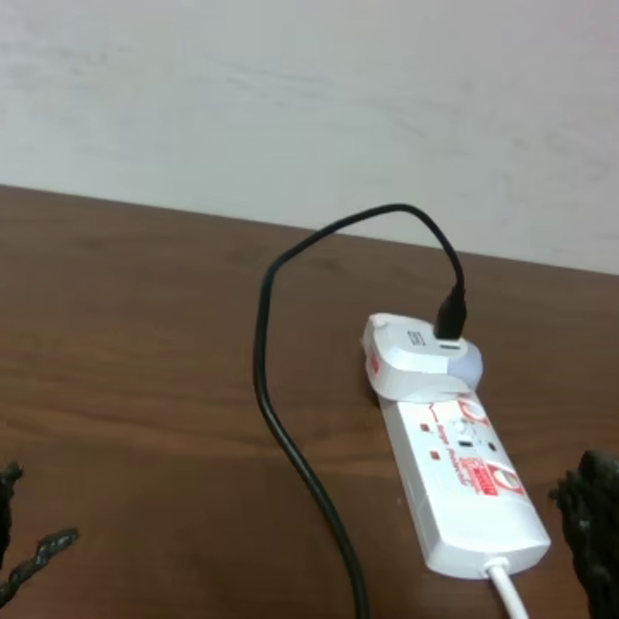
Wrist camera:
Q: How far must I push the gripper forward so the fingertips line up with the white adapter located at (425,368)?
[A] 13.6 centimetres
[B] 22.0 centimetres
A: B
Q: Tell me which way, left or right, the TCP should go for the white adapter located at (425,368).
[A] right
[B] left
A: A
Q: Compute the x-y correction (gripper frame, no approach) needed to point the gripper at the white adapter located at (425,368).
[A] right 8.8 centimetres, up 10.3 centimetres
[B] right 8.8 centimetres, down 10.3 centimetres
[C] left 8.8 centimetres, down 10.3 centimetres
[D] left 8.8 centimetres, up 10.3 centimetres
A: B
